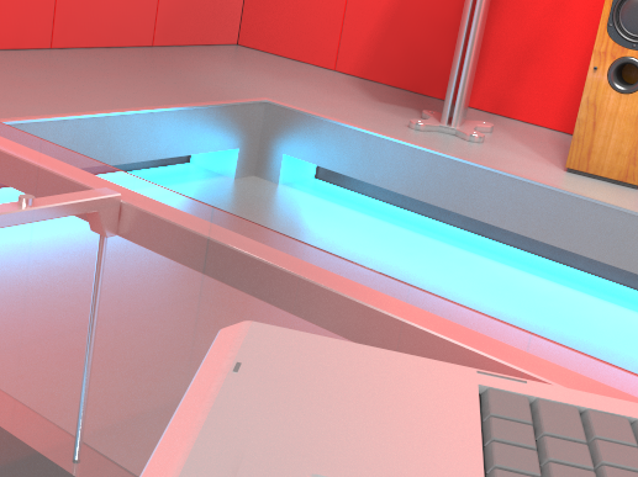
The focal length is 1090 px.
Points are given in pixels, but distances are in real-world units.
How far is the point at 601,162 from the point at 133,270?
2668 mm

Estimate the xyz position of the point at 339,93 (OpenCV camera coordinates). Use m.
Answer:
(0.07, -0.50, 3.77)

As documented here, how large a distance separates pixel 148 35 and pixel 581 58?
1.56 metres

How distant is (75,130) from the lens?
9.22 feet

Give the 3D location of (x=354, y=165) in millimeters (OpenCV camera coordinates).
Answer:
(105, -217, 3270)

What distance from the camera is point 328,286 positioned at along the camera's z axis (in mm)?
598

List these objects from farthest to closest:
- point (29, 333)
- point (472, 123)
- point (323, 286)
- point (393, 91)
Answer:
point (393, 91) → point (472, 123) → point (323, 286) → point (29, 333)

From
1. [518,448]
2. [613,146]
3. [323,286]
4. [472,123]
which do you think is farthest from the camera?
[472,123]

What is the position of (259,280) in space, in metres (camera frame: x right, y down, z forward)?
(-0.03, 0.02, 0.59)

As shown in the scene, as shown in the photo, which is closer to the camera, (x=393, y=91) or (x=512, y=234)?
(x=512, y=234)

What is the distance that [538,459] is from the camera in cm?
42

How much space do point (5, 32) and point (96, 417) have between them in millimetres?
3319

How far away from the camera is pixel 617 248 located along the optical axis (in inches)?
112

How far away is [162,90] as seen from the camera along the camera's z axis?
10.8ft

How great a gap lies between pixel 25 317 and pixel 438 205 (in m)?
2.68

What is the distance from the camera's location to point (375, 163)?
3.23 meters

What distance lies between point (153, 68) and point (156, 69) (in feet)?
0.06

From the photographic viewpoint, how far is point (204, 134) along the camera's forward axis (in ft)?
10.6

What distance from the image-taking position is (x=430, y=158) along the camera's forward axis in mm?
3119

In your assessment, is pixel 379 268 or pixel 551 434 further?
pixel 379 268

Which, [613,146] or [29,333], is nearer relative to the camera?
[29,333]

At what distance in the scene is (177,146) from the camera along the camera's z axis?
10.4 feet

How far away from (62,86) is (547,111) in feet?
5.35
